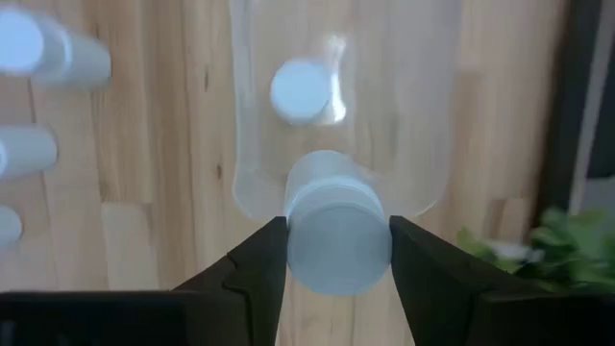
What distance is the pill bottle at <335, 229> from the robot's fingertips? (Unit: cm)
roughly 0.8 centimetres
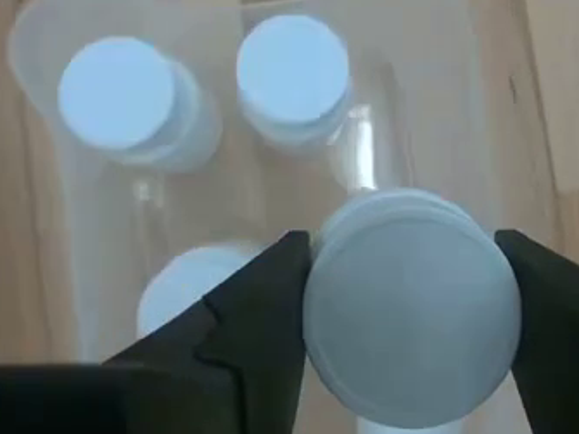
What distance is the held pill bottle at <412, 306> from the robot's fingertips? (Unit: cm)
roughly 2.2 centimetres
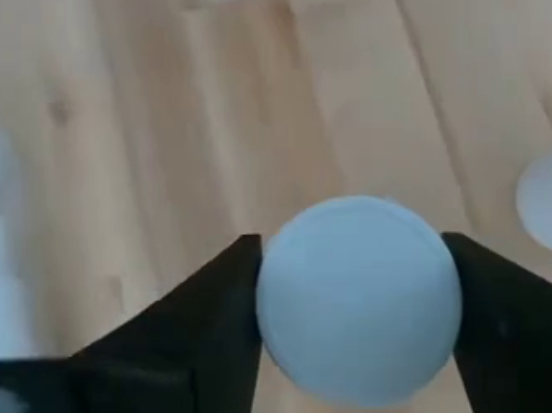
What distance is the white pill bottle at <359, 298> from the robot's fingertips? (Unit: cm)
roughly 1.9 centimetres
